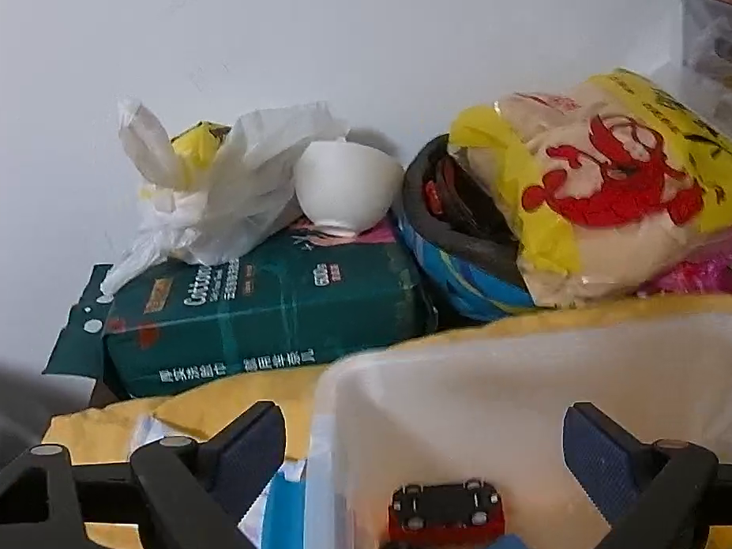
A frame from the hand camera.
Question: From the camera's view, to reach the white plastic bin seen at (551, 359), which way must the white plastic bag seen at (219, 193) travel horizontally?
Options: left | right
Answer: right

Question: hey, in this photo is the yellow-red bag seen at (622, 186) on the left or right side of the white bowl seen at (346, 189)?
Options: right | left
Answer: right

Question: Seen from the wrist camera, is moving the red toy car toward the green package a move to the right or to the left?
Options: right | left
Answer: left

Question: Thinking about the white bowl seen at (346, 189), would the white plastic bin seen at (551, 359) need to go farther away from the camera or closer to the camera to end up in the same spot?
Options: closer | farther
Answer: farther

Question: The green package won't move. To reach it, does the white bowl seen at (346, 189) go up or down in the image?
Options: up | down
Answer: down

Question: Is the white bowl seen at (346, 189) down or up from the white plastic bin seen at (551, 359), going by the image?
Options: down | up
Answer: up

Question: Is the 20 centimeters opening of the gripper wide enough for the white bowl seen at (346, 189)?
Options: No | Yes
Answer: Yes

